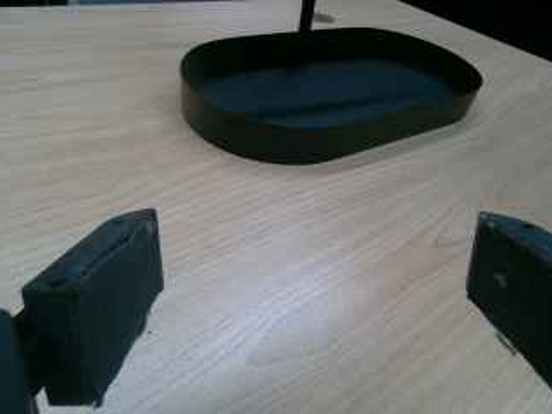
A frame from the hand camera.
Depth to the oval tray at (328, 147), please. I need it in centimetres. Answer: It's roughly 26.0 cm from the lens.
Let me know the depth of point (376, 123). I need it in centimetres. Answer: Point (376, 123) sits about 27.2 cm away.
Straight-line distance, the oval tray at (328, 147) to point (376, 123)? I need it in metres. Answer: Just about 0.044 m.
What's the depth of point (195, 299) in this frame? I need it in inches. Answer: Depth: 6.8 in.
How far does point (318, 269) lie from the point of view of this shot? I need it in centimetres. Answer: Roughly 19.4 cm.
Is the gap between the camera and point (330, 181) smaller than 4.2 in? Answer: no
